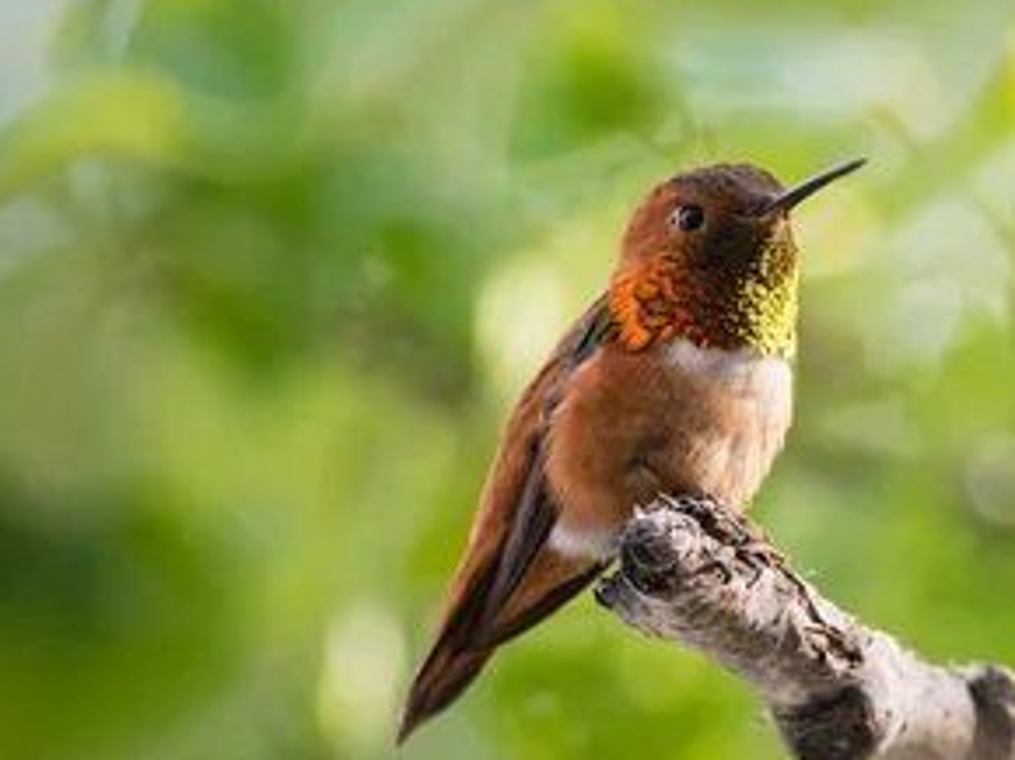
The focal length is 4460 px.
How wide is the hummingbird, so I know how far to open the claw? 2.5 cm
Need depth of the hummingbird from the camera. 45.2 cm
How long is the hummingbird from one end to the other? 7.6 cm
